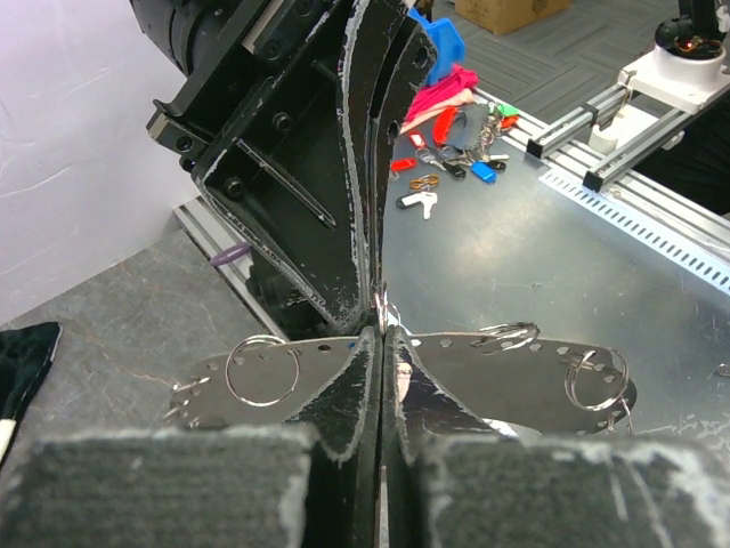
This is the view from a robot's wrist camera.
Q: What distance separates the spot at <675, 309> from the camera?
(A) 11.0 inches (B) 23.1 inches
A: (B) 23.1 inches
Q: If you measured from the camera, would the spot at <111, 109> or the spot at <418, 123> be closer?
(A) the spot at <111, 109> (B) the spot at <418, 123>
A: (A) the spot at <111, 109>
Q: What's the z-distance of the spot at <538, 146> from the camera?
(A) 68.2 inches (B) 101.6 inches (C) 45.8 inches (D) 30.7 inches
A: (D) 30.7 inches
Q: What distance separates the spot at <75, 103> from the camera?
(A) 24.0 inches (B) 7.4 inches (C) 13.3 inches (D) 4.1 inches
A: (A) 24.0 inches
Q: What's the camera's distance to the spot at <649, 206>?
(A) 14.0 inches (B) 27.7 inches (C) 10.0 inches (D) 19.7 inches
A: (B) 27.7 inches
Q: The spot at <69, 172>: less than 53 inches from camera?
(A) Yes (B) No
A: (A) Yes
